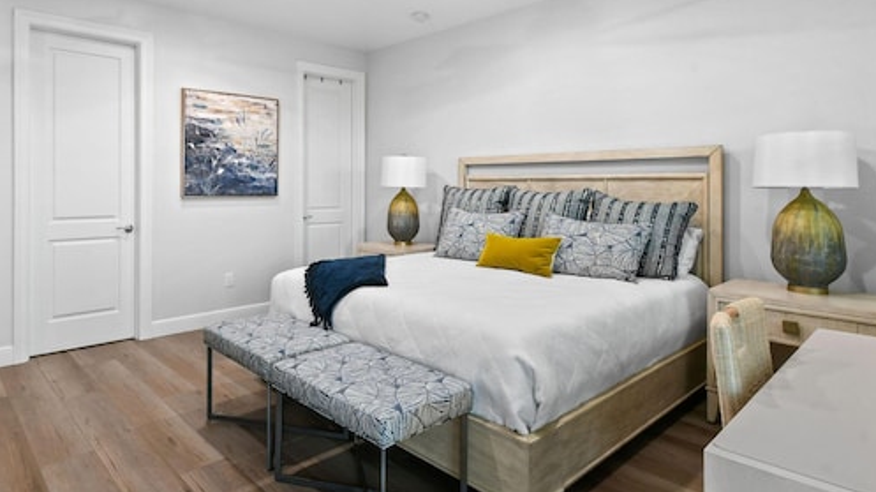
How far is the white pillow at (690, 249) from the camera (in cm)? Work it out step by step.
Endpoints: (695, 226), (682, 278)
Real span ≈ 30.8 cm
Span in pixels = √((695 - 682)² + (278 - 226)²) = 54 px
Focal length ≈ 530 px
Depth = focal length · real span / span in pixels = 530 · 30.8 / 54 = 302.3 cm
